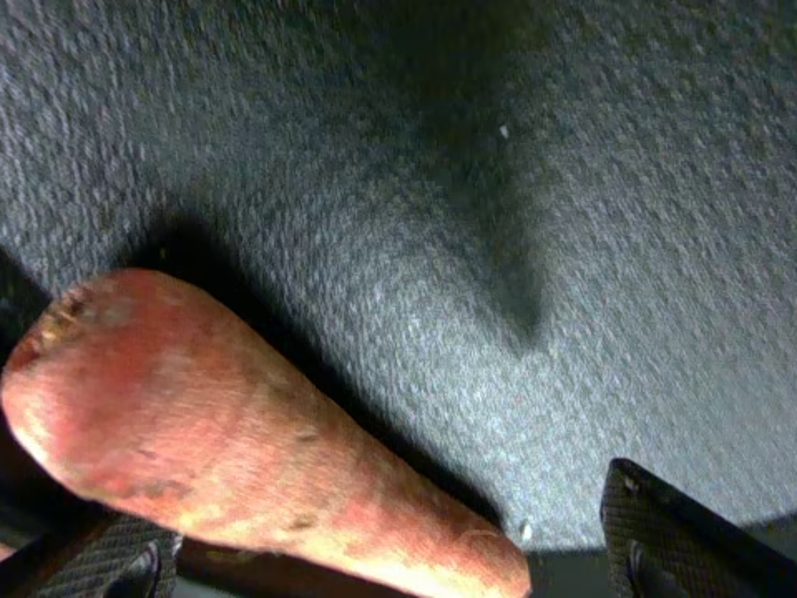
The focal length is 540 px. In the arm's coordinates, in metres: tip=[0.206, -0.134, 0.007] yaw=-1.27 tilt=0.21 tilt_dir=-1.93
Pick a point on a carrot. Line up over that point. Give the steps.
Carrot: at (171, 421)
Going straight down, the gripper lands at: (388, 477)
Offset right in the image ≈ -0.030 m
Offset up in the image ≈ 0.029 m
Image right, in the arm's axes = (cos(yaw), sin(yaw)) = (cos(-1.27), sin(-1.27)) = (0.296, -0.955)
Image up, in the arm's axes = (-sin(yaw), cos(yaw)) = (0.955, 0.296)
Move = offset right × image right + offset up × image up = -0.030 × (0.296, -0.955) + 0.029 × (0.955, 0.296) = (0.019, 0.037) m
Target = tip + move = (0.206, -0.134) + (0.019, 0.037) = (0.225, -0.097) m
Distance to move = √(0.019² + 0.037²) = 0.042 m
Lined up already (within 0.02 m)? 0.042 ≥ 0.02, so no
